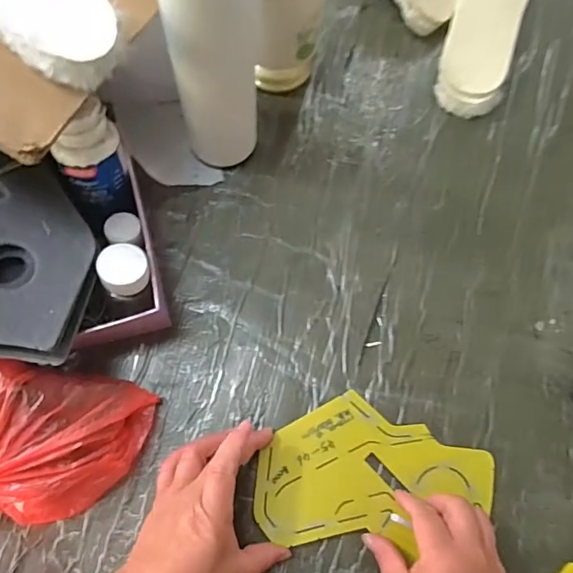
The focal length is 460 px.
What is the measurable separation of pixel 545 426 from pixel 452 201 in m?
0.224

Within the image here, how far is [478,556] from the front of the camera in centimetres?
30.2

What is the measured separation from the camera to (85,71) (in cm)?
30.0

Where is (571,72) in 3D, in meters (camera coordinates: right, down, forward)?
(0.285, -0.207, 0.507)

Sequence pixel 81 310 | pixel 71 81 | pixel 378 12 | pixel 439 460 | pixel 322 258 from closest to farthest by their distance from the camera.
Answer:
pixel 71 81 < pixel 81 310 < pixel 439 460 < pixel 322 258 < pixel 378 12

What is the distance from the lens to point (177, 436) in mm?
382

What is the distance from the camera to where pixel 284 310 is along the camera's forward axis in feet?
1.393

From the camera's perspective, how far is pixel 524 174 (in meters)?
0.477

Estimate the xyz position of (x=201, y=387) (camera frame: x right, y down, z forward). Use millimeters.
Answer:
(-75, 92, 399)

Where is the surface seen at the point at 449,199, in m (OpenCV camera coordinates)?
(0.156, -0.079, 0.465)

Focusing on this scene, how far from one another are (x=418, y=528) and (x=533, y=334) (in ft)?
0.698

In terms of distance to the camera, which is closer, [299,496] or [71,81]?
[71,81]

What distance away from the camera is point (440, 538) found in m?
0.308

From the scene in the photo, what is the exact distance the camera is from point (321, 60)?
1.653ft

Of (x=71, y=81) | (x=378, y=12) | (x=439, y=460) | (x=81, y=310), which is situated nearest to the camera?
(x=71, y=81)

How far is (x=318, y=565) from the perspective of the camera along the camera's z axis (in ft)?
1.160

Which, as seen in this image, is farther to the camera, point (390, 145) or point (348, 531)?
point (390, 145)

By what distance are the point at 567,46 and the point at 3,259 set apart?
0.565 meters

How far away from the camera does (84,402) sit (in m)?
0.342

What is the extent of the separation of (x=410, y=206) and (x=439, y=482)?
25.4 centimetres

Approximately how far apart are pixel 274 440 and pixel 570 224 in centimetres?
34.9

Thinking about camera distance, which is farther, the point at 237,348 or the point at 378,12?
the point at 378,12

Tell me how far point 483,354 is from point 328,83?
0.305 meters
